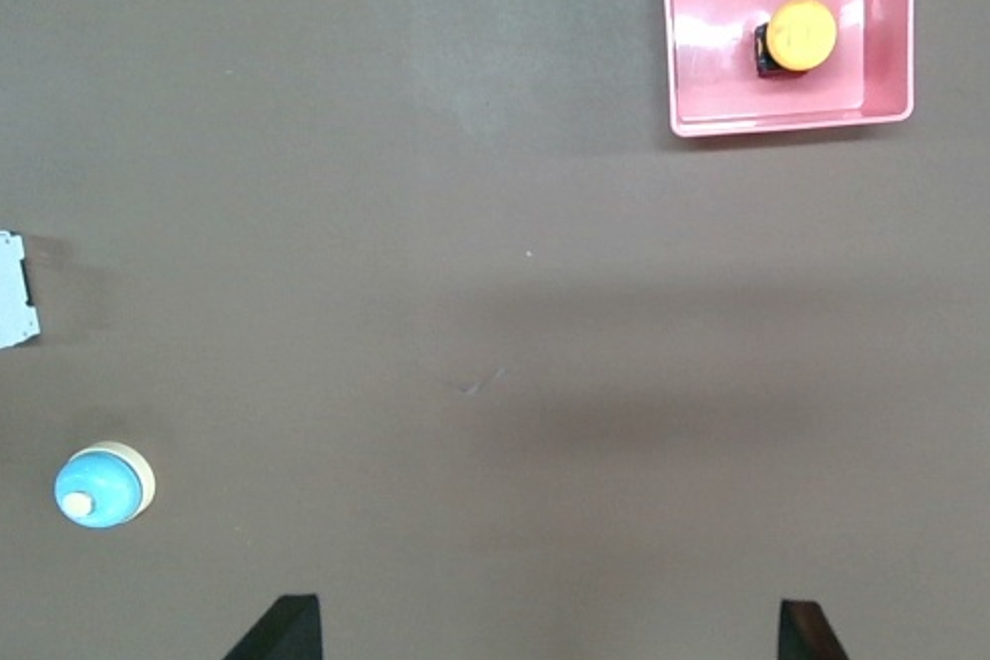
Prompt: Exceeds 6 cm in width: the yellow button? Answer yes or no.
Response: no

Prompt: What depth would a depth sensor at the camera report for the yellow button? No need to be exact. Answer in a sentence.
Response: The depth of the yellow button is 44 cm.

